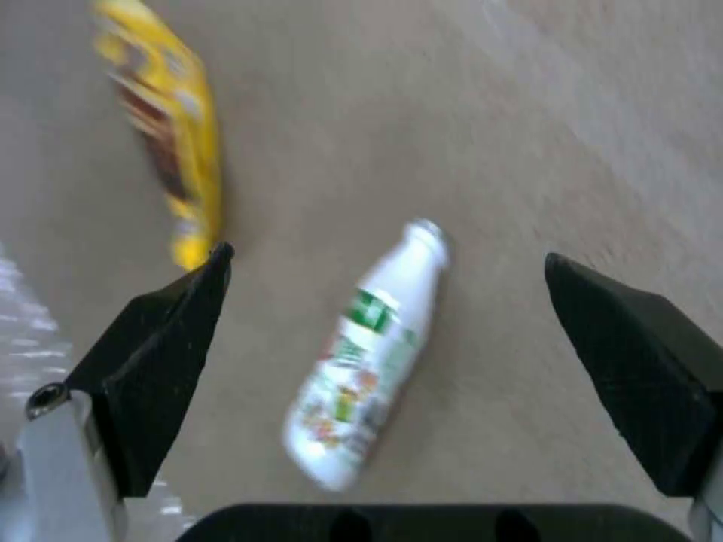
Q: What's the camera depth reading for the point at (x=302, y=100)?
A: Roughly 29 centimeters
Q: the depth at the bottle at (x=361, y=362)?
A: Roughly 21 centimeters
Q: Which is nearer to the camera, would you say: the point at (x=651, y=190) or the point at (x=176, y=324)?
A: The point at (x=176, y=324)
Q: Along the viewing direction, how far away is the point at (x=226, y=127)?
A: Roughly 29 centimeters
Q: Between the point at (x=575, y=203) and the yellow snack wrapper at (x=169, y=136), how far is it?
A: Roughly 28 centimeters
Q: distance from camera to the point at (x=299, y=481)?
A: Roughly 23 centimeters
